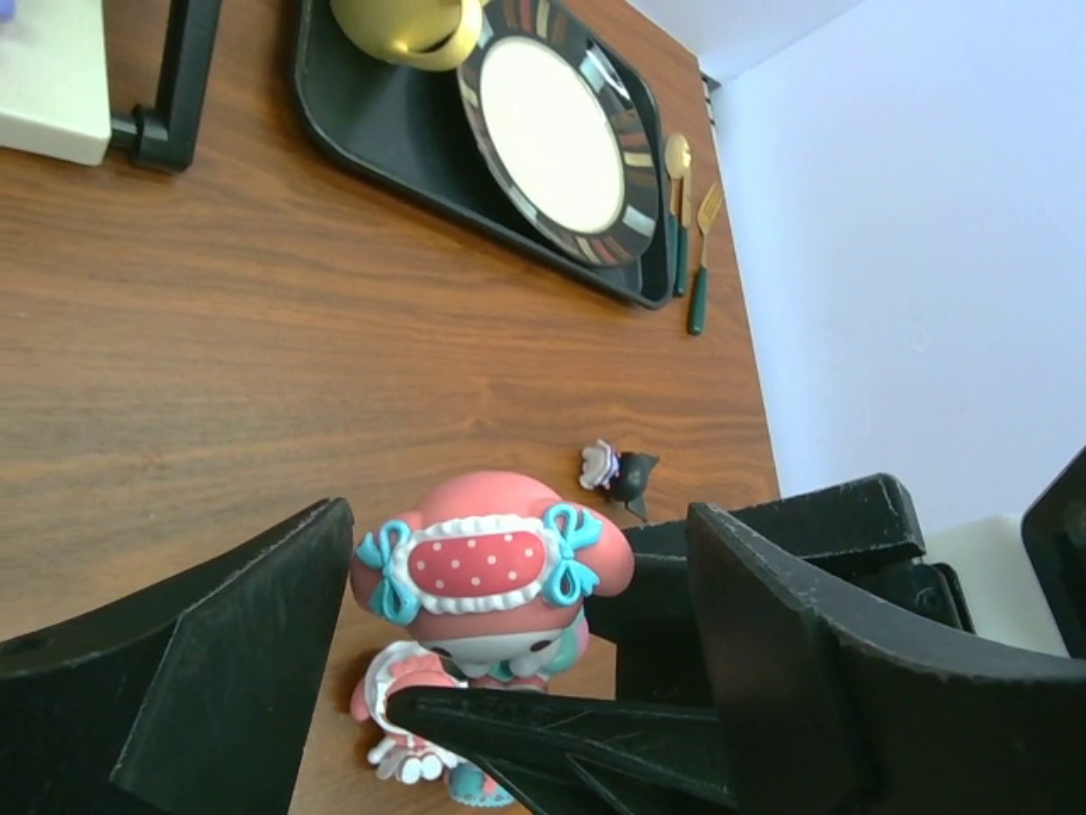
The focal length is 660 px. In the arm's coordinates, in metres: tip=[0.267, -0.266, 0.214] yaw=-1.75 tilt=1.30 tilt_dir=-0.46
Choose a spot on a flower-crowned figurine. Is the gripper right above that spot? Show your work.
Flower-crowned figurine: pixel (487, 569)
Spot straight below the gripper: (517, 522)
Offset right in the picture ≈ -0.020 m
Offset up in the picture ≈ -0.014 m
Picture right, in the arm's axes = (cos(yaw), sin(yaw)) = (cos(-1.75), sin(-1.75)) = (-0.178, -0.984)
Picture up, in the arm's axes = (-sin(yaw), cos(yaw)) = (0.984, -0.178)
Move = offset right * picture right + offset up * picture up = -0.020 * (-0.178, -0.984) + (-0.014) * (0.984, -0.178) = (-0.010, 0.022) m
New position = tip + move = (0.267, -0.266) + (-0.010, 0.022) = (0.257, -0.244) m
Distance to move = sqrt((-0.010)^2 + 0.022^2) = 0.024 m
Lined up (within 0.02 m)? 0.024 >= 0.02, so no
